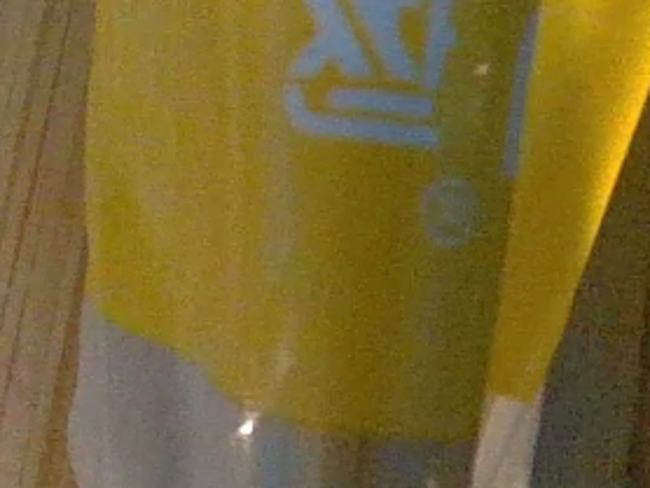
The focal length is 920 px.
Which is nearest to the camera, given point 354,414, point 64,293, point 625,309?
point 354,414

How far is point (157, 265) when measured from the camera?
3.16 inches

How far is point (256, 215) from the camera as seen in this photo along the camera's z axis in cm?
7.2

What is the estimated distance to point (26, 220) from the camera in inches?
4.40

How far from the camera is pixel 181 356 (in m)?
0.076

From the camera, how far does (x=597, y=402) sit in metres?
0.090

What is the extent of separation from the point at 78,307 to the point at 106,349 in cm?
3.0

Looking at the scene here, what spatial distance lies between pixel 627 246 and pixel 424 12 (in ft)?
0.114

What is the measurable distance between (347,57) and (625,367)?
0.042 meters

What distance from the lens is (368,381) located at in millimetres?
69

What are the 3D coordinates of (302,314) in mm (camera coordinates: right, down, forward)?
(-2, 5, 70)

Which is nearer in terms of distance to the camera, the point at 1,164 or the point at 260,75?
the point at 260,75

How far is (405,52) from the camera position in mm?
69

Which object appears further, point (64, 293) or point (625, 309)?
point (64, 293)

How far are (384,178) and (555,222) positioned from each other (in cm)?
2.1

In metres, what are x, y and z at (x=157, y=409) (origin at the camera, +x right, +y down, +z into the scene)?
(-0.014, 0.014, 0.077)

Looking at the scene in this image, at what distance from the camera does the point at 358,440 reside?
6.9cm
